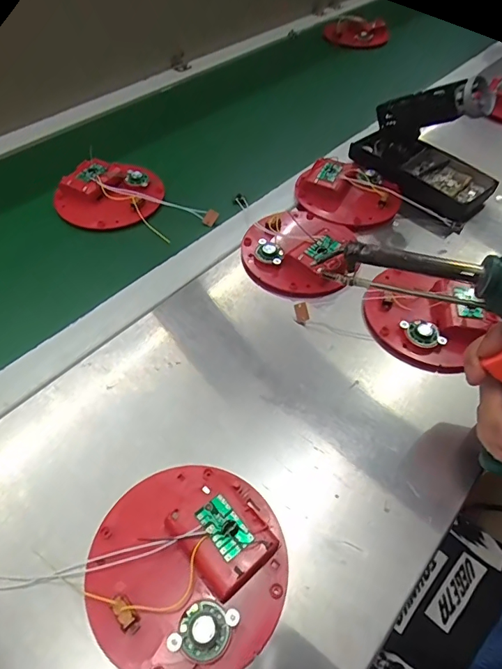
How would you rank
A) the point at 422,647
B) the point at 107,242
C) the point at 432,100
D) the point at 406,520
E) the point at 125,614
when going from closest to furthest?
the point at 125,614 → the point at 406,520 → the point at 422,647 → the point at 432,100 → the point at 107,242

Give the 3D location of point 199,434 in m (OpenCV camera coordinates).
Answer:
(-0.040, 0.077, 0.338)

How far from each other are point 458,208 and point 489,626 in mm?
396

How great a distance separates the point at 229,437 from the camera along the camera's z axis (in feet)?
1.094

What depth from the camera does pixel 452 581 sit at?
36.7cm

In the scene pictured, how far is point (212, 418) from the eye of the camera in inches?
13.65

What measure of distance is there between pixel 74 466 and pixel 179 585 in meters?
0.113

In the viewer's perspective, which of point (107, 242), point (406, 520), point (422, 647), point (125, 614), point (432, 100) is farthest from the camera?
point (107, 242)

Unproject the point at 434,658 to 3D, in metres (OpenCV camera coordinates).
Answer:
(0.147, 0.259, 0.354)

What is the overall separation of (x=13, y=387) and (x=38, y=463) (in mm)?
70

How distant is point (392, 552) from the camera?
287mm

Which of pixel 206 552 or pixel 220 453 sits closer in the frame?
pixel 206 552

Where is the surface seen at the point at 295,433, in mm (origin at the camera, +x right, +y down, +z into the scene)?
(34, 75, 337)

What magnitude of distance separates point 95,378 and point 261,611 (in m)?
0.212

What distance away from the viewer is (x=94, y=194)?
19.75 inches

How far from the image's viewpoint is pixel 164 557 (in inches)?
10.86

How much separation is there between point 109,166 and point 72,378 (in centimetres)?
29.4

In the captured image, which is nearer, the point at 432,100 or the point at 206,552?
the point at 206,552

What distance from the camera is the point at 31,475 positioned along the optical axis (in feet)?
1.030

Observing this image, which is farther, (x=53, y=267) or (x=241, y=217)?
(x=53, y=267)

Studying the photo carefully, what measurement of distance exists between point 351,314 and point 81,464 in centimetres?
26.8

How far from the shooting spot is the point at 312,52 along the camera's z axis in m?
0.924

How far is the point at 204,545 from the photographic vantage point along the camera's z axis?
0.267 metres
